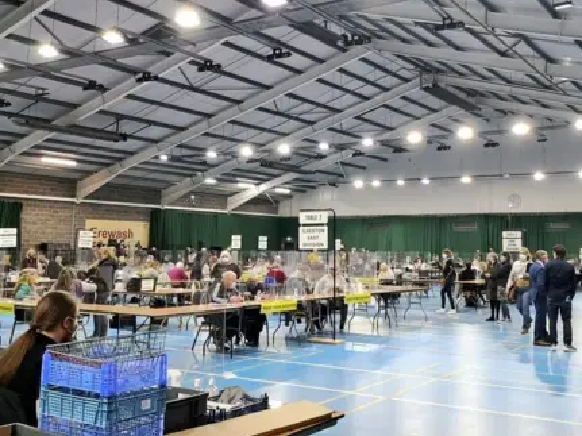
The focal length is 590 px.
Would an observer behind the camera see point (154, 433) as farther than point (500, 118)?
No

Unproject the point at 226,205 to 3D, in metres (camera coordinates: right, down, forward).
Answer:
(-3.09, -0.58, 28.70)

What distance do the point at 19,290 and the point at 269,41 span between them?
702 cm

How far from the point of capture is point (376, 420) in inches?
195

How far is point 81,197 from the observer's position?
22292 millimetres

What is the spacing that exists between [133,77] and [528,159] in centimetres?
1659

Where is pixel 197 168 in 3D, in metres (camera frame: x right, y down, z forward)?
(-3.66, -1.97, 23.77)

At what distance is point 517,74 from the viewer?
585 inches

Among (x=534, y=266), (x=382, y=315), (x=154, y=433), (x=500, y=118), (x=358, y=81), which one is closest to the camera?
(x=154, y=433)

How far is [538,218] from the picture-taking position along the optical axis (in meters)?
24.5

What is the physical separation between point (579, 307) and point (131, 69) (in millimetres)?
12762

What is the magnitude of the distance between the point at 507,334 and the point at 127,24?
9.26 metres

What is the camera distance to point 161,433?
198cm

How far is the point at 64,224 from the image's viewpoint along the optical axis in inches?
869

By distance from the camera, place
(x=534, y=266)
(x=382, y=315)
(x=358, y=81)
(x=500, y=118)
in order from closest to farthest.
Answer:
(x=534, y=266), (x=382, y=315), (x=358, y=81), (x=500, y=118)

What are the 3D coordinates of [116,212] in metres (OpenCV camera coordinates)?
(-6.86, -0.21, 23.95)

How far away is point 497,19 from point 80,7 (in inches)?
289

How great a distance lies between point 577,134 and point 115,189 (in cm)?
1836

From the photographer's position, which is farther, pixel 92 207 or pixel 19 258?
pixel 92 207

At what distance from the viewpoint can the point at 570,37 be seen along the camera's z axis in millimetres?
8701

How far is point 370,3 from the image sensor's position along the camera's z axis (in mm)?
9288

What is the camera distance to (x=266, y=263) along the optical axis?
15729mm

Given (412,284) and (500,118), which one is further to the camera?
(500,118)
